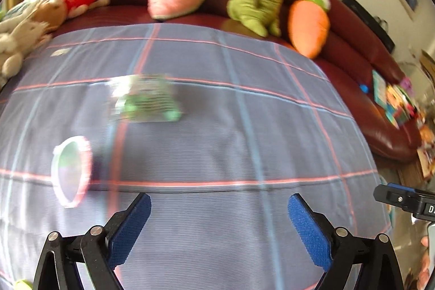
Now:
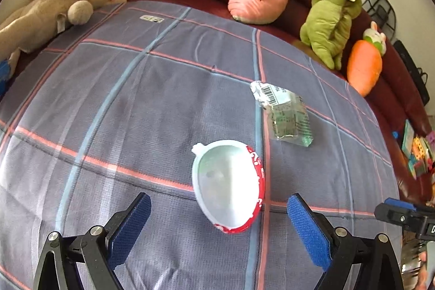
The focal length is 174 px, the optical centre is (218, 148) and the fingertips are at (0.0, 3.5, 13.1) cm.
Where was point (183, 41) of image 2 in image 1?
[77, 65]
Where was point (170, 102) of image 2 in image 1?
[56, 121]
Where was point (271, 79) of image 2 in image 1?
[148, 67]
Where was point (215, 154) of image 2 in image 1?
[70, 150]
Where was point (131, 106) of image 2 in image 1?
[36, 131]
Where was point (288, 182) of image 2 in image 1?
[139, 162]
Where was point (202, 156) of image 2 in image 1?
[60, 154]
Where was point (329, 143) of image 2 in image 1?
[217, 109]
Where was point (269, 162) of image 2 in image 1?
[122, 146]
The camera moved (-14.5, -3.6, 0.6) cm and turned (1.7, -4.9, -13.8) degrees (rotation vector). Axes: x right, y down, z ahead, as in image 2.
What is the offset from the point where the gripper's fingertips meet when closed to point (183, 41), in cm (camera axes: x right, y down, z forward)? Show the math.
Match in image 1: (77, 65)
Lens distortion: too large to triangulate
Depth by eye ≈ 23.7 cm
Right of the camera ≈ -5.5 cm
Down from the camera ≈ -17.0 cm
From the fingertips = (right, down, depth) - fingertips = (-5.5, -17.0, 23.7) - (0.0, 3.5, 13.1) = (-5.5, -20.5, 10.6) cm
If I closed now, would that point be between the fingertips? no
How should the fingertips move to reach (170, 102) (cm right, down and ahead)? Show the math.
Match in image 1: (56, 121)
Lens distortion: too large to triangulate
Depth by eye ≈ 17.4 cm
Right of the camera ≈ -5.0 cm
Down from the camera ≈ -4.8 cm
From the fingertips = (right, down, depth) - fingertips = (-5.0, -4.8, 17.4) - (0.0, 3.5, 13.1) = (-5.0, -8.3, 4.3) cm
If I closed now, would that point be between the fingertips? no
